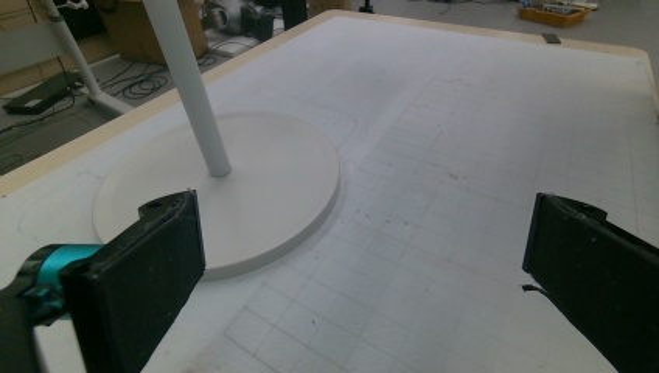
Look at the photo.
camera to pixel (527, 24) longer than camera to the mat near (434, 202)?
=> Yep.
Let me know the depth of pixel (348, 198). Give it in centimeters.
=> 29cm.
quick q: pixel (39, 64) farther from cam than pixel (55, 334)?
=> Yep.
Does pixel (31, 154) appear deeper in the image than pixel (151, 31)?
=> Nope.
